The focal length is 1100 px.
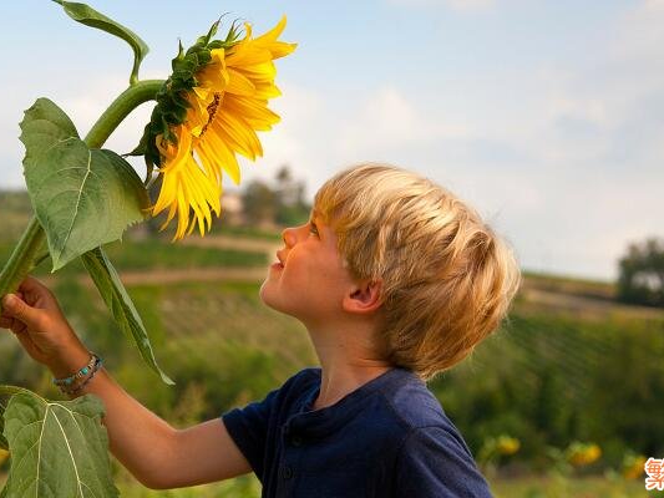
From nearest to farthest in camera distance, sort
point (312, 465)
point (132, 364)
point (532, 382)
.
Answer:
point (312, 465) → point (132, 364) → point (532, 382)

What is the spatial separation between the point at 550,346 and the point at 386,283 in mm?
42801

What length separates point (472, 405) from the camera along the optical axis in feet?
95.5

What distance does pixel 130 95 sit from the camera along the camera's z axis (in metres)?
1.29

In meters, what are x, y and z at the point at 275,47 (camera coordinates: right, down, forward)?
(-0.07, -0.24, 1.29)

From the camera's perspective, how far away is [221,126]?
1345 millimetres

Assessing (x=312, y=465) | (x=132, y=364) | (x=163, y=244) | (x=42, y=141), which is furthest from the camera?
(x=163, y=244)

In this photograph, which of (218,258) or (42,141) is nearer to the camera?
(42,141)

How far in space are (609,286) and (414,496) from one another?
5455 cm

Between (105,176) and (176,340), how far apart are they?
3316 centimetres

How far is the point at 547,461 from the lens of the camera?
21.3m

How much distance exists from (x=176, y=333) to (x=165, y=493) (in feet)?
116

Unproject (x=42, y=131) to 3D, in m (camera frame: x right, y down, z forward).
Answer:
(-0.31, -0.13, 1.18)

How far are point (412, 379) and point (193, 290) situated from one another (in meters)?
40.8

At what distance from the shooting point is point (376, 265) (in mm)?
1498

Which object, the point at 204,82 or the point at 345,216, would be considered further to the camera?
the point at 345,216

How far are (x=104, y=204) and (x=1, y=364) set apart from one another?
935 cm

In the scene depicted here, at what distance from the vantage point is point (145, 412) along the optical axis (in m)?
1.68

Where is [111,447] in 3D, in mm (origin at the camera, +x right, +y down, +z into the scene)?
(-339, 305, 1693)

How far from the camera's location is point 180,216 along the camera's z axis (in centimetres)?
132

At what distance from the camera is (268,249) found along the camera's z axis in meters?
48.0

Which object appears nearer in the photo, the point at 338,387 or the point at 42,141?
the point at 42,141

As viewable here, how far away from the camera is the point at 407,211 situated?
5.00ft
